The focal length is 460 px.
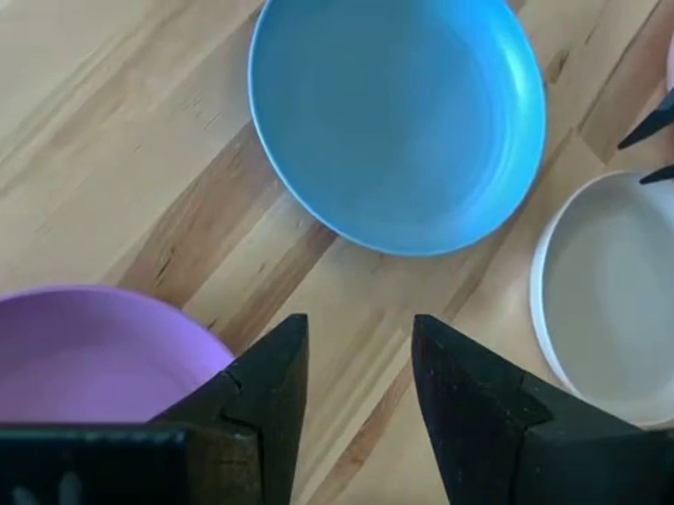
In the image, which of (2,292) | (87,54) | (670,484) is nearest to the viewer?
(670,484)

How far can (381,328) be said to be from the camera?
295 millimetres

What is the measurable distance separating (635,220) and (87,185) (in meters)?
0.398

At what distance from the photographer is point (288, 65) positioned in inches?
10.84

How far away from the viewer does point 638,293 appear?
36.5cm

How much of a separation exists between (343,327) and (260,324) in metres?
0.052

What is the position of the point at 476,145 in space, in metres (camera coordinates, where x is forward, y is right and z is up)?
(0.320, 0.097, 0.075)

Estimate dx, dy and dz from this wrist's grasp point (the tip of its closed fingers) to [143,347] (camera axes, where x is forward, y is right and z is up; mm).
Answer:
(133, -112, -31)

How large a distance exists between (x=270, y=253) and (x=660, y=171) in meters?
0.269

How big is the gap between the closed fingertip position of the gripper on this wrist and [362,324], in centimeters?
18.4

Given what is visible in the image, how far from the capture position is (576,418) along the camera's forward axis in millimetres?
61

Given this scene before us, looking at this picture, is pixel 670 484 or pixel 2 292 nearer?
pixel 670 484

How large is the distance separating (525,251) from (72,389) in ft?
0.998

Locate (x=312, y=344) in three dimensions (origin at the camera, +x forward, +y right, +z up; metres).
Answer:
(0.280, -0.015, -0.057)

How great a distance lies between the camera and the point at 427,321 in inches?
3.98

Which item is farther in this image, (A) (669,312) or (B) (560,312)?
(A) (669,312)

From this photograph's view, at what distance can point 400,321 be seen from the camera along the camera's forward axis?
300 mm

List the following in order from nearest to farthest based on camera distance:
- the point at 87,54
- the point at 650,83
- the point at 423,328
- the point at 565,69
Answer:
the point at 423,328 → the point at 87,54 → the point at 565,69 → the point at 650,83

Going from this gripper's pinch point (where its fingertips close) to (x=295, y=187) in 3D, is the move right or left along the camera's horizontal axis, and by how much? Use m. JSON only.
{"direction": "left", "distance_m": 0.030}

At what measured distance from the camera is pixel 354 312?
0.953ft

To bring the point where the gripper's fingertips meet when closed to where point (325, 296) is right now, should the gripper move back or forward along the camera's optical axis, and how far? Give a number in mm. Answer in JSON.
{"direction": "forward", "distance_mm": 175}

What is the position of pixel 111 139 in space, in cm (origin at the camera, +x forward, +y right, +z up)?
(25.3, -12.7, 6.4)

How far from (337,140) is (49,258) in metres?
0.179

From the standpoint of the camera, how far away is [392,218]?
0.292 m

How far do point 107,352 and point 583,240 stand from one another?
0.338 meters

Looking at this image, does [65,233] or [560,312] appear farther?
[560,312]

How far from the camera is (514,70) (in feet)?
1.035
